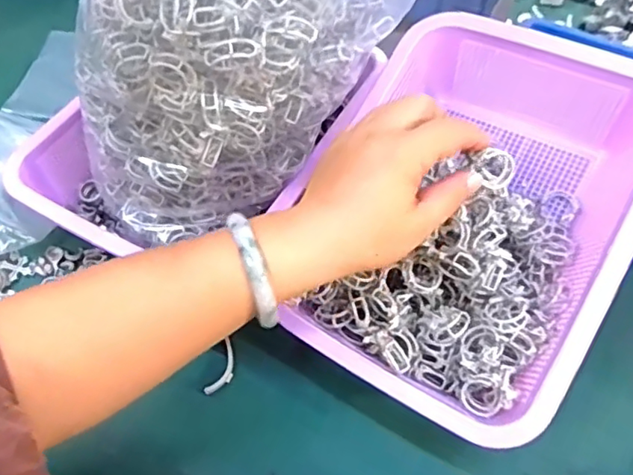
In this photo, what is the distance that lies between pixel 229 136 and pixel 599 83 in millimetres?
264

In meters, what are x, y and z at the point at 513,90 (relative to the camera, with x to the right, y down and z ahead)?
(0.149, -0.114, 0.460)

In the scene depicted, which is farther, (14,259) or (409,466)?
(14,259)

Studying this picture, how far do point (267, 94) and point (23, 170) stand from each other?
0.756 feet

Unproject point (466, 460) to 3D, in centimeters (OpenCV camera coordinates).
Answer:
(9.7, 14.7, 39.8)

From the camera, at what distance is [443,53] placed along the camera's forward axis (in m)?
0.46

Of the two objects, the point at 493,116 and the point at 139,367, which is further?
the point at 493,116

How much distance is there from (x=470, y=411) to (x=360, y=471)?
82 mm

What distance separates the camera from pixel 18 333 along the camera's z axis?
0.27 meters

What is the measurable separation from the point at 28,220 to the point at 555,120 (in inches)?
17.14

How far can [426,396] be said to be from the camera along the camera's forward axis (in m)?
0.37

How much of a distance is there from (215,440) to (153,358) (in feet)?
0.37

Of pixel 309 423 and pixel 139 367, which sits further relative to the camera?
pixel 309 423

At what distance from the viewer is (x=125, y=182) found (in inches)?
16.60

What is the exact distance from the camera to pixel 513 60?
17.51 inches

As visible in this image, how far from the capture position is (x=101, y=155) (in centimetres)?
40.3

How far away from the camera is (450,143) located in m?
0.32

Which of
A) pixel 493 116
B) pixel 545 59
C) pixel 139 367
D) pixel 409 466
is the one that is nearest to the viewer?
pixel 139 367

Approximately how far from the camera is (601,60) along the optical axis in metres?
0.42

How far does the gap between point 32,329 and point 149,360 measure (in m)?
0.07

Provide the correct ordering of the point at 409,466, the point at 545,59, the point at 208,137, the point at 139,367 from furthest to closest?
the point at 545,59, the point at 409,466, the point at 208,137, the point at 139,367

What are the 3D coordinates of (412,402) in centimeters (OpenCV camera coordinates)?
(5.8, 10.3, 37.0)

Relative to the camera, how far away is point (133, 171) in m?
0.40
